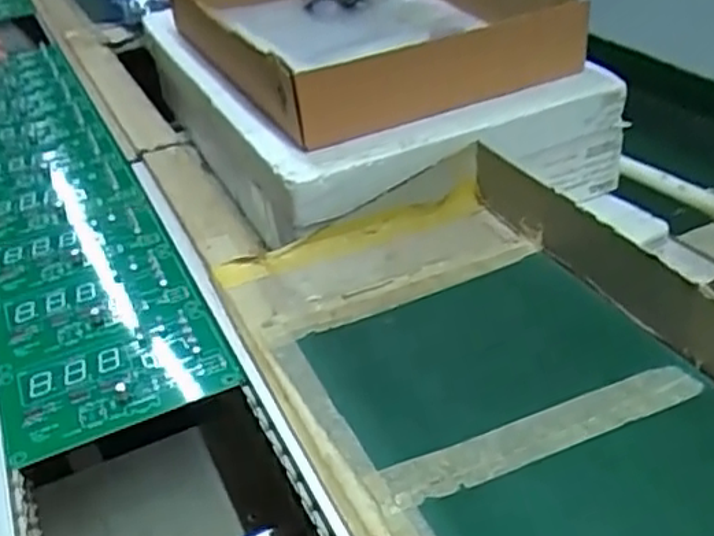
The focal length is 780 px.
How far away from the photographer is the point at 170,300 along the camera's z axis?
49.5cm

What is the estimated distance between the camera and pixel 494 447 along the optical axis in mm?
357

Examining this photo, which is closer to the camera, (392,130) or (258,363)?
(258,363)

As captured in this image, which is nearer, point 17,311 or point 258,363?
point 258,363

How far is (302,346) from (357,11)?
48.3cm

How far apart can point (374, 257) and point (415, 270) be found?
33 mm

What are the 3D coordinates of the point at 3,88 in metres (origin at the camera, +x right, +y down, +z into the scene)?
(-0.390, -0.198, 0.865)

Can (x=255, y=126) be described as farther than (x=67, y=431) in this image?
Yes

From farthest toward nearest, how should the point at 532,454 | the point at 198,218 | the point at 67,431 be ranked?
the point at 198,218 > the point at 67,431 > the point at 532,454

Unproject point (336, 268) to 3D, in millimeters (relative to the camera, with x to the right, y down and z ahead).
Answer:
(-13, 0, 490)

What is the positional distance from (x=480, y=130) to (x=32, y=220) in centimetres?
34.5

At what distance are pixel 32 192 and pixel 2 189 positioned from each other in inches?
1.37

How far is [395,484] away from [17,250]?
14.43 inches

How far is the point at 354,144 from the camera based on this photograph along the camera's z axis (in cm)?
54.9

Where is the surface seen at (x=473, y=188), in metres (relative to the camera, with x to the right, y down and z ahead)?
(0.081, -0.055, 0.538)

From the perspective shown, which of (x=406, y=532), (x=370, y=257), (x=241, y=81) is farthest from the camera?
(x=241, y=81)

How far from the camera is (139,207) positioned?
60.0cm

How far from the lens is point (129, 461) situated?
52.6cm

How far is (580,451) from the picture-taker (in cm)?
35.0

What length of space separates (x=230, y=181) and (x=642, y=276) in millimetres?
419

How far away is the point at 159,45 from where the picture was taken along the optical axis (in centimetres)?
82.6

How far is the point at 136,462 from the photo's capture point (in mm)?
524

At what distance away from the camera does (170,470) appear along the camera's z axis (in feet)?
1.677
